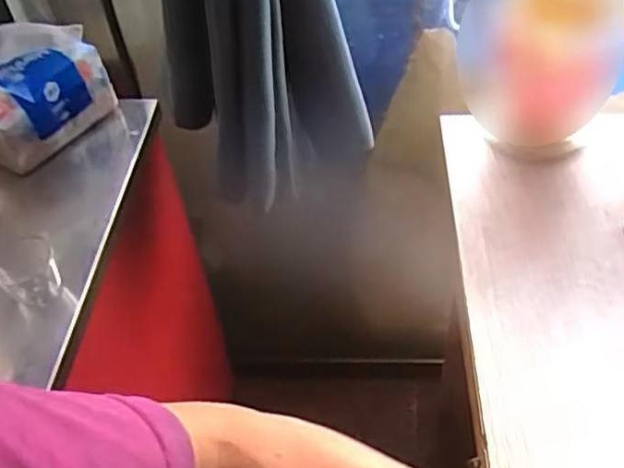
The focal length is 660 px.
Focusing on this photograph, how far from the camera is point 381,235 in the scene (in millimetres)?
1169

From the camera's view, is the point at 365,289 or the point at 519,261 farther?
the point at 365,289

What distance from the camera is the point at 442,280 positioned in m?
1.190

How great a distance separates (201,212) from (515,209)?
0.773 metres

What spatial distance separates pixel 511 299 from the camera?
0.509 meters

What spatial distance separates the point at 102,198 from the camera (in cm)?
72.6

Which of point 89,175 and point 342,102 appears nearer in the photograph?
point 89,175

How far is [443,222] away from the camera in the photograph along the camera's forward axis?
1.125 meters

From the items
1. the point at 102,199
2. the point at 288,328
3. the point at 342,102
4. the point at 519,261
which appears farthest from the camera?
the point at 288,328

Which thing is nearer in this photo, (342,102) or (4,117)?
(4,117)

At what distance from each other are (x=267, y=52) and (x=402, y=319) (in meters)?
0.630

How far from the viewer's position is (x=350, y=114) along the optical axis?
97.1 centimetres

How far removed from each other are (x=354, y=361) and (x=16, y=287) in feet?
2.673

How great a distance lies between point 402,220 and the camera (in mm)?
1142

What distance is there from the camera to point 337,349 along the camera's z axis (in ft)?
4.328

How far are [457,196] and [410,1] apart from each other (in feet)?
1.916

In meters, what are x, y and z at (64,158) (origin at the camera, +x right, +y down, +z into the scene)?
(-0.273, -0.085, 0.783)

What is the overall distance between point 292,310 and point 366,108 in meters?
0.487

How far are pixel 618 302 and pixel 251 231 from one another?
0.825 meters

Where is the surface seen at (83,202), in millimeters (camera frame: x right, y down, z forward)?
(-229, -32, 709)

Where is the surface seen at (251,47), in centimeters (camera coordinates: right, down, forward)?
(-6.9, -22.5, 81.5)

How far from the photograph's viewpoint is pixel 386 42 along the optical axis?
0.846 meters

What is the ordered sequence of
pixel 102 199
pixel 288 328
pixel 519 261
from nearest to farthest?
pixel 519 261
pixel 102 199
pixel 288 328
